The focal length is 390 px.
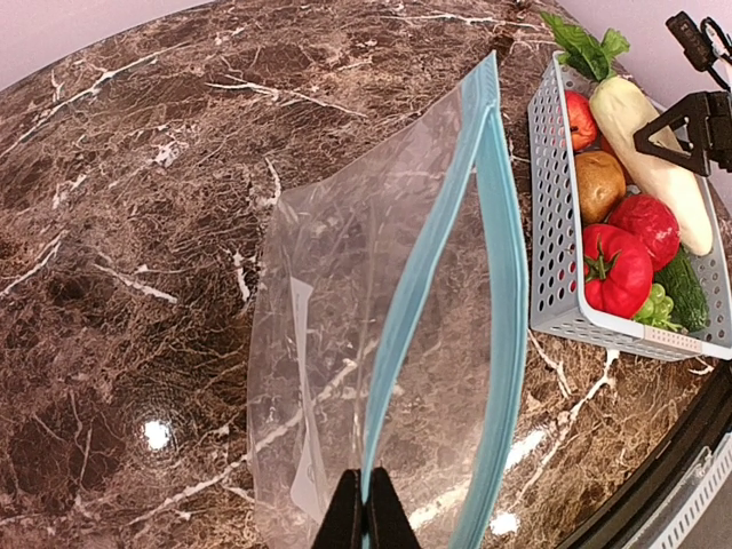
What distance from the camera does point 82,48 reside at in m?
0.379

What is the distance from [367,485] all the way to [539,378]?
0.260 metres

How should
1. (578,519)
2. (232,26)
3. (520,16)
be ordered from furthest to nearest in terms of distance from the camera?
(520,16) → (232,26) → (578,519)

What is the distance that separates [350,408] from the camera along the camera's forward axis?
261 millimetres

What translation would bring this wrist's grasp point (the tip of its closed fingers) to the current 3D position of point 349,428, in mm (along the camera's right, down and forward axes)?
(-7, 50, 163)

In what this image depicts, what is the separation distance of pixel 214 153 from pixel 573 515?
0.441 m

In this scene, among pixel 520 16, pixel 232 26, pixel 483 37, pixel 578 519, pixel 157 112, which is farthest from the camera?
pixel 520 16

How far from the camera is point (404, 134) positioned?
0.351 metres

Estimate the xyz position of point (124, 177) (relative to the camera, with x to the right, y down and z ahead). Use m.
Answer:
(-0.208, -0.088, 0.303)

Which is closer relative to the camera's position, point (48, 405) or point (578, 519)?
point (48, 405)

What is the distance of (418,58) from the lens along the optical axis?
1.320ft

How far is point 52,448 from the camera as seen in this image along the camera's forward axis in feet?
0.714

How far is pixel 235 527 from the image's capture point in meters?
0.224

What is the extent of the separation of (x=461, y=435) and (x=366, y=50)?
39.9cm

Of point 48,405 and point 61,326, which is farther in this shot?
point 61,326

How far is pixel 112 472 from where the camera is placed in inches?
8.73

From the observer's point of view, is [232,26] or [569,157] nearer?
[569,157]

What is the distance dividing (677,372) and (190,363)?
463mm

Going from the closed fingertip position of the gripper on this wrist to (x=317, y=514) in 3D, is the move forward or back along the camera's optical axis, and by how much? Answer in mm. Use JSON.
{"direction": "forward", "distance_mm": 142}

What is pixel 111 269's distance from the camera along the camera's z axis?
0.274 metres

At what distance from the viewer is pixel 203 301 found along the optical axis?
0.277m

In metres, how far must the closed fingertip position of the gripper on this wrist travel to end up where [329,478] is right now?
0.175

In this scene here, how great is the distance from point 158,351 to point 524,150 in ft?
1.285

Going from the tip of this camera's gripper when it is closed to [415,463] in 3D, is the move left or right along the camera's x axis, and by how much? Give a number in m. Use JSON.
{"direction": "right", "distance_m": 0.039}

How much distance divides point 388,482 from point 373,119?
34.0 cm

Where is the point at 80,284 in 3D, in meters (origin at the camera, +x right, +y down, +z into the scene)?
(-0.224, 0.007, 0.265)

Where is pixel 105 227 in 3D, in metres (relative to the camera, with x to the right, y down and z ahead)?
(-0.212, -0.041, 0.285)
